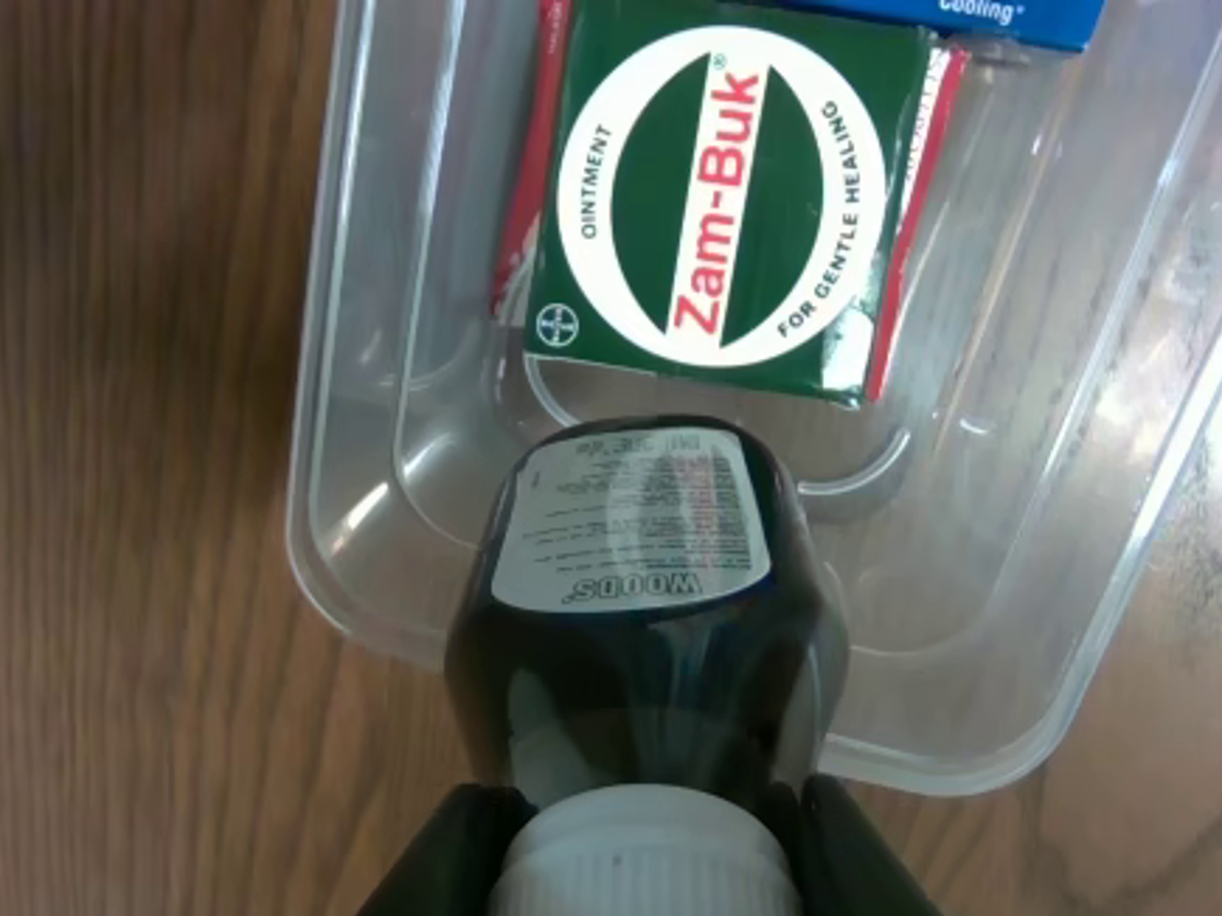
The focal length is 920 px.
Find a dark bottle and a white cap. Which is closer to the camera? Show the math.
Dark bottle: at (647, 656), depth ≈ 9.6 cm
White cap: at (647, 900), depth ≈ 7.1 cm
Comparison: 7.1 < 9.6
Closer to the camera: white cap
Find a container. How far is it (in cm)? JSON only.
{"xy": [1139, 153], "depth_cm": 20.7}
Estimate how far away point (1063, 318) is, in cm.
22.0
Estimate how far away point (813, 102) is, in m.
0.149
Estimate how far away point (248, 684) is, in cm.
27.9
